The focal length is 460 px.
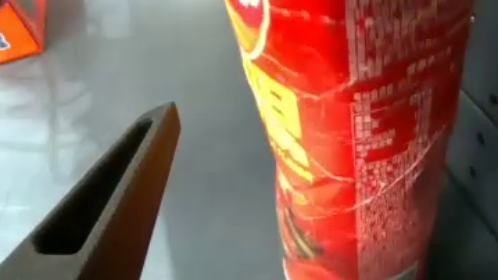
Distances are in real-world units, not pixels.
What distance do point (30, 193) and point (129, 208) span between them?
0.210 metres

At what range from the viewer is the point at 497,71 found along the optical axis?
178 millimetres

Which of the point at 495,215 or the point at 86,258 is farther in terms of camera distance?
the point at 495,215

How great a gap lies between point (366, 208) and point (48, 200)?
0.209 meters

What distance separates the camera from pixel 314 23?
8.5cm

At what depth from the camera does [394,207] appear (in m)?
0.129

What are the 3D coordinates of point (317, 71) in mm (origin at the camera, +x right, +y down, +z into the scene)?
(14, -14, 94)

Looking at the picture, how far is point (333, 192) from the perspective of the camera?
0.406ft

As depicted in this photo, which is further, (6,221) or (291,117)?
(6,221)

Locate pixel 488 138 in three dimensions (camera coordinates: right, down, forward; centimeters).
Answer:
(11.3, -0.1, 20.2)

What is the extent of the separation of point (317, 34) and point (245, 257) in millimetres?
172

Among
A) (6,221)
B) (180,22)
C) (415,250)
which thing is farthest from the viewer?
(180,22)

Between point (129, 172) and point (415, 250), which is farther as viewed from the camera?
point (415, 250)

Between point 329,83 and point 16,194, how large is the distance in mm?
245

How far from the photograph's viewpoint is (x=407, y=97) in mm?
98

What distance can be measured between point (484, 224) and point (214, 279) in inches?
5.55

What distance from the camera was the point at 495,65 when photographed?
17.8 centimetres

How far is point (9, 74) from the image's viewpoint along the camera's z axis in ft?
1.221

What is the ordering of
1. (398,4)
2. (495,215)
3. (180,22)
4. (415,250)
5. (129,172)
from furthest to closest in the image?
(180,22), (495,215), (415,250), (129,172), (398,4)

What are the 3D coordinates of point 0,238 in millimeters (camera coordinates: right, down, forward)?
(-129, 52, 267)

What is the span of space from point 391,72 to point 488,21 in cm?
11.3

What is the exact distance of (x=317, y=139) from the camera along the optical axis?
0.361 feet

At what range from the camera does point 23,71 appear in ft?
1.220
